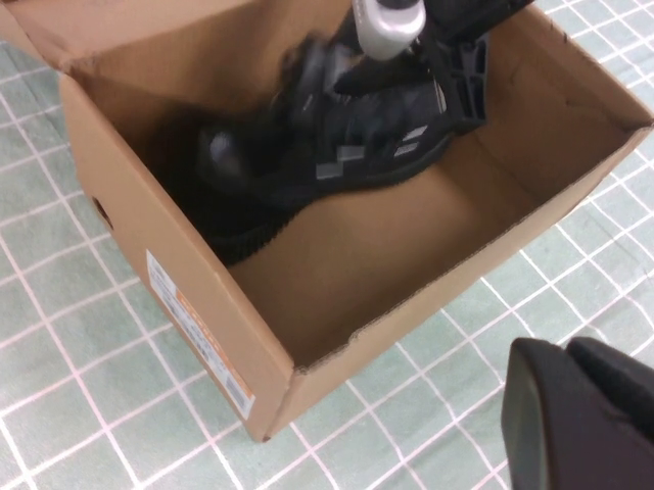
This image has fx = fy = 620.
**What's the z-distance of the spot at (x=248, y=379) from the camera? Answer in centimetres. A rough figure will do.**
around 31 cm

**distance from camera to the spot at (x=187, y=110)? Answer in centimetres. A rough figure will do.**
around 43 cm

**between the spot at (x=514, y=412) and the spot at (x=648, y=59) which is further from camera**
the spot at (x=648, y=59)

